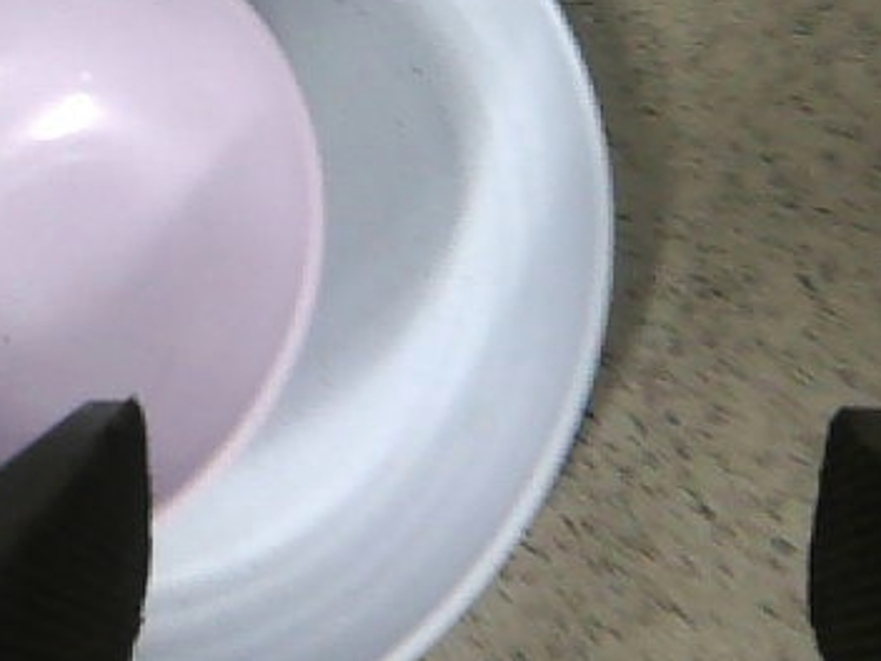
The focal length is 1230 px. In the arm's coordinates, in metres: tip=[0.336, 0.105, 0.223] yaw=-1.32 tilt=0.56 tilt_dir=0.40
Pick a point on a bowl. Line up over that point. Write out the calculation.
Bowl: at (6, 163)
Going straight down, the gripper lands at: (542, 457)
Error right in the picture: about -0.126 m
Error up in the picture: about 0.064 m
Picture right, in the arm's axes = (cos(yaw), sin(yaw)) = (cos(-1.32), sin(-1.32)) = (0.248, -0.969)
Picture up, in the arm's axes = (-sin(yaw), cos(yaw)) = (0.969, 0.248)
Move = error right * picture right + error up * picture up = -0.126 * (0.248, -0.969) + 0.064 * (0.969, 0.248) = (0.031, 0.138) m
Goal = tip + move = (0.336, 0.105) + (0.031, 0.138) = (0.367, 0.243) m
Length of the move = sqrt(0.031^2 + 0.138^2) = 0.141 m
Lined up already (within 0.02 m)? 0.141 >= 0.02, so no
